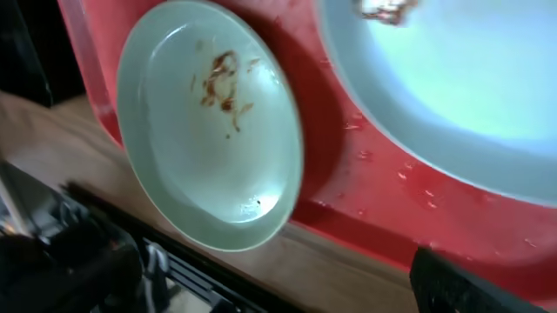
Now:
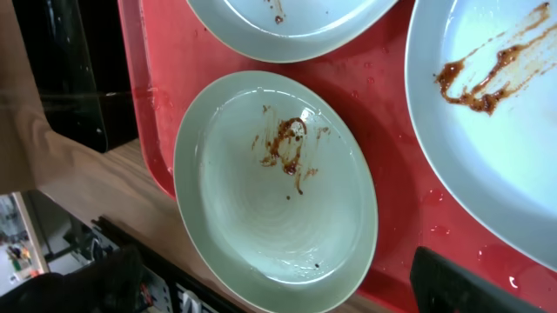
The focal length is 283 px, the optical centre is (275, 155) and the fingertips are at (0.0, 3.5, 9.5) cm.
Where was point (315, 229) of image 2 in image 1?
[254, 166]
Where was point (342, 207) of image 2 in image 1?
[276, 141]
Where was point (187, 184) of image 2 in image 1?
[134, 133]
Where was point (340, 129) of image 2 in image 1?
[267, 60]
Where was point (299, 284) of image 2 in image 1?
[246, 222]
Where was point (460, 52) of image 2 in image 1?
out of view
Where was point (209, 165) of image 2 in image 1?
[154, 111]
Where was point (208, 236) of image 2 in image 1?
[160, 183]
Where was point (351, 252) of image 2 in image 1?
[285, 185]
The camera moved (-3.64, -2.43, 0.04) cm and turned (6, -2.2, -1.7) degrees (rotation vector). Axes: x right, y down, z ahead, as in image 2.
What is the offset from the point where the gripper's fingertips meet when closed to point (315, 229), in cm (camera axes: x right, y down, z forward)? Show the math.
In image 1: (254, 166)
Lens distortion: small
Without the rotation = (254, 166) rotated by (-6, 2.2, 1.7) degrees = (264, 195)
Parallax in x = 264 - 315 = -51 px
Pixels from centre = 264 - 275 = -11 px
Depth = (focal length * move right - pixels from centre * move ahead) / parallax = (283 * (-3.64) - (-11) * 0.04) / (-51) = (-1030.12 - (-0.44)) / (-51) = -1029.68 / (-51) = 20.2 cm
Right of the camera = (x - centre x) * depth / focal length = (315 - 275) * 20.2 / 283 = 2.9 cm
Down from the camera = (y - centre y) * depth / focal length = (229 - 155) * 20.2 / 283 = 5.3 cm
From the fingertips = (right, down, depth) - fingertips = (2.9, 5.3, 20.2) - (0.0, 3.5, 9.5) = (2.9, 1.8, 10.7) cm
Between the fingers? no
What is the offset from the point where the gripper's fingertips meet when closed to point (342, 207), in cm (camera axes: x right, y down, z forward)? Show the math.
In image 1: (276, 141)
Lens distortion: small
Without the rotation = (276, 141) rotated by (-6, 2.2, 1.7) degrees = (287, 171)
Parallax in x = 287 - 342 = -55 px
Pixels from centre = 287 - 275 = 12 px
Depth = (focal length * move right - pixels from centre * move ahead) / parallax = (283 * (-3.64) - 12 * 0.04) / (-55) = (-1030.12 - 0.48) / (-55) = -1030.6 / (-55) = 18.7 cm
Right of the camera = (x - centre x) * depth / focal length = (342 - 275) * 18.7 / 283 = 4.4 cm
Down from the camera = (y - centre y) * depth / focal length = (207 - 155) * 18.7 / 283 = 3.4 cm
From the fingertips = (right, down, depth) - fingertips = (4.4, 3.4, 18.7) - (0.0, 3.5, 9.5) = (4.4, -0.1, 9.2) cm
Between the fingers? no
